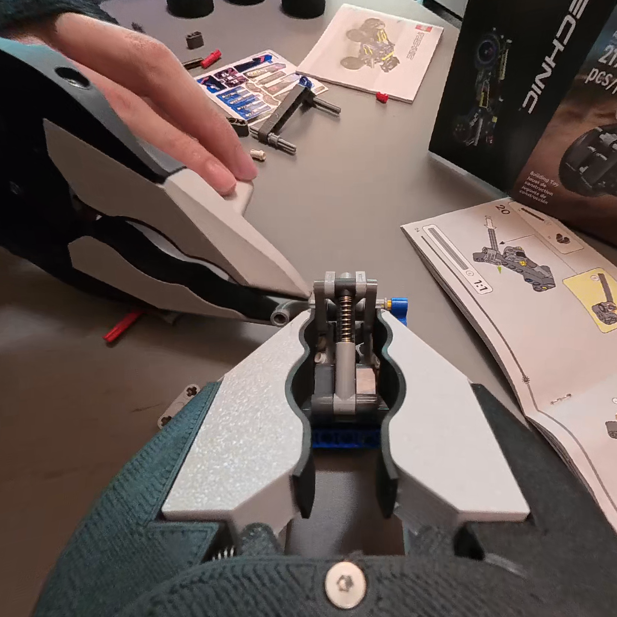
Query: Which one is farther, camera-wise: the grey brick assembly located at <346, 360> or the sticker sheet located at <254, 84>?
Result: The sticker sheet.
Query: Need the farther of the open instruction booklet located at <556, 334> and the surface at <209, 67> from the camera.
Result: The surface at <209, 67>.
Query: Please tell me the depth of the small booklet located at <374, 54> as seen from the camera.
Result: 13.3 in.
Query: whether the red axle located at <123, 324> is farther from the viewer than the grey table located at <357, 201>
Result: No.
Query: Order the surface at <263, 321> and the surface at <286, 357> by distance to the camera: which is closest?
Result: The surface at <286, 357>.
